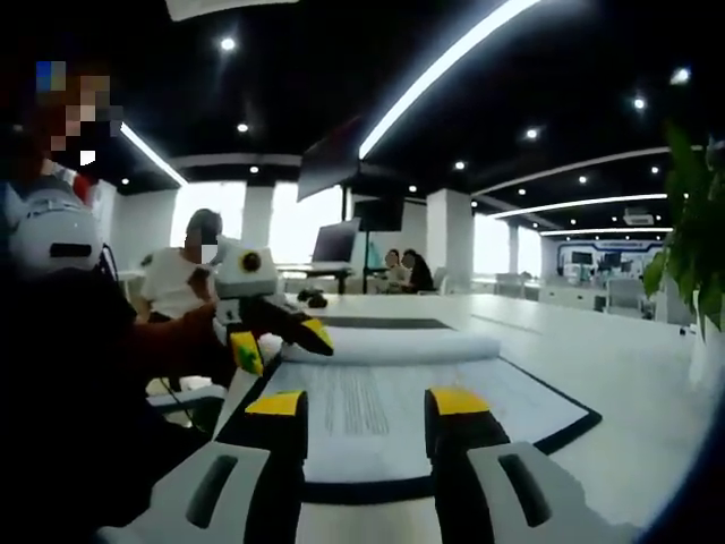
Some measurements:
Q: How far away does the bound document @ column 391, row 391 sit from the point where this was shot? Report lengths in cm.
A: 22 centimeters
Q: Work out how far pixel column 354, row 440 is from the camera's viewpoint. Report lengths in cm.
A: 14 centimeters
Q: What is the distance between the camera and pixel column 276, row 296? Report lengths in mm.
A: 288 millimeters
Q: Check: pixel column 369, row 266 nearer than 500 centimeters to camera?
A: Yes
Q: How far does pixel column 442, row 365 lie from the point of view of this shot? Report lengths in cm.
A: 29 centimeters
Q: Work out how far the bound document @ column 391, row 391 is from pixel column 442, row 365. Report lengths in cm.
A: 10 centimeters
